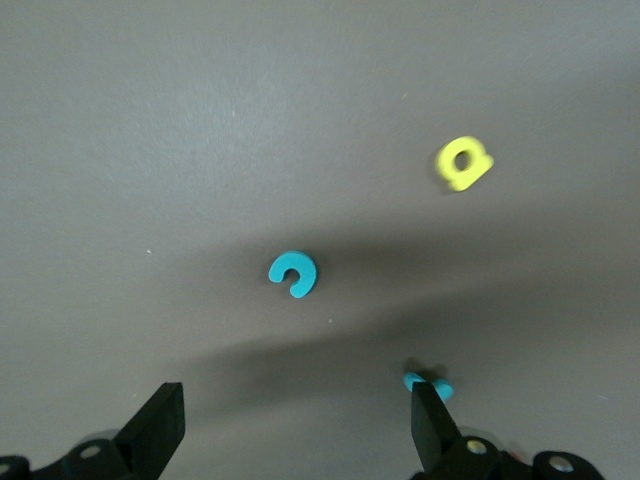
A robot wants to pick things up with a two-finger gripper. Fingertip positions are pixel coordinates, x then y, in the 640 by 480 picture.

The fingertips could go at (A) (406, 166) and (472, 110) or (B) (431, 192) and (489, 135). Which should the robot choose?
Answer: B

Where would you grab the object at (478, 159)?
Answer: [[427, 191], [490, 133]]

